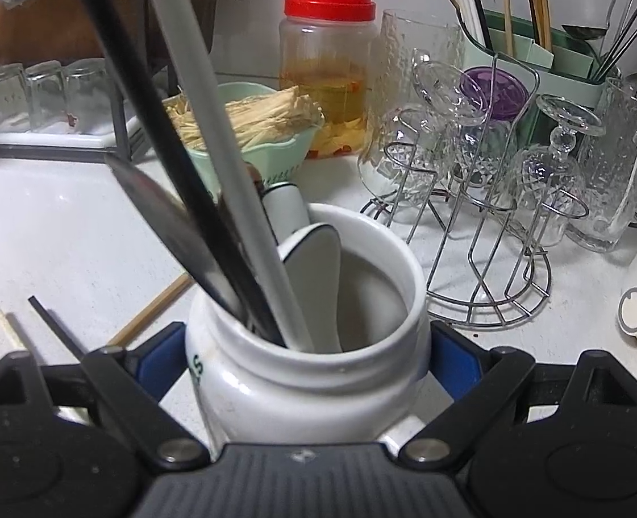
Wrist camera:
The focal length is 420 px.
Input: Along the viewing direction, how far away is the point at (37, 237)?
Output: 11.7 in
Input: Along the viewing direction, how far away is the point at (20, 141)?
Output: 14.8 in
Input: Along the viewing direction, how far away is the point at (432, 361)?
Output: 4.6 in
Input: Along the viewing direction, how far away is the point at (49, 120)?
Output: 15.9 in
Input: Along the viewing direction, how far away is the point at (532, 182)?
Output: 11.5 in
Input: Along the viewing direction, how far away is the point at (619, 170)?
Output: 10.9 in
